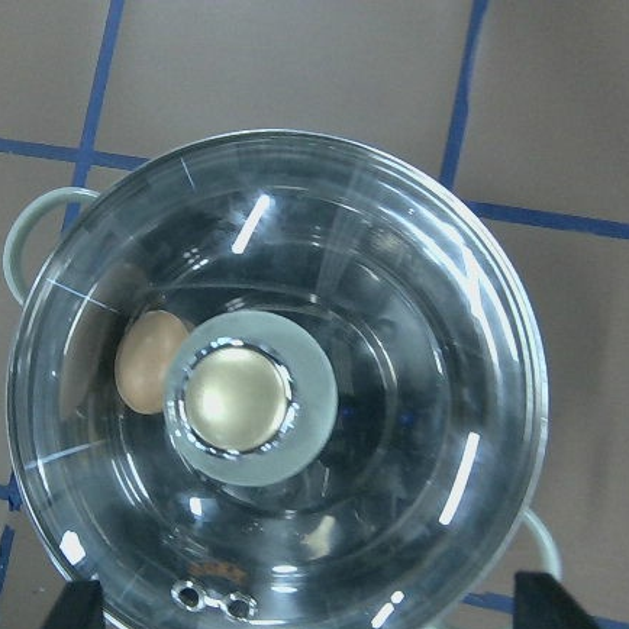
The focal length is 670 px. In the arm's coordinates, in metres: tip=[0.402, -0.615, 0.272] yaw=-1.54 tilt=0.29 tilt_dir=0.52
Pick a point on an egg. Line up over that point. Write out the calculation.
Egg: at (155, 336)
Where the gripper would land: (333, 507)
Error right in the picture: about -0.094 m
Error up in the picture: about 0.096 m
Picture right, in the arm's axes = (cos(yaw), sin(yaw)) = (cos(-1.54), sin(-1.54)) = (0.031, -1.000)
Picture up, in the arm's axes = (-sin(yaw), cos(yaw)) = (1.000, 0.031)
Move = error right * picture right + error up * picture up = -0.094 * (0.031, -1.000) + 0.096 * (1.000, 0.031) = (0.093, 0.097) m
New position = tip + move = (0.402, -0.615) + (0.093, 0.097) = (0.495, -0.518) m
Length of the move = sqrt(0.093^2 + 0.097^2) = 0.134 m
Lined up before moving (within 0.02 m)? 0.134 >= 0.02, so no
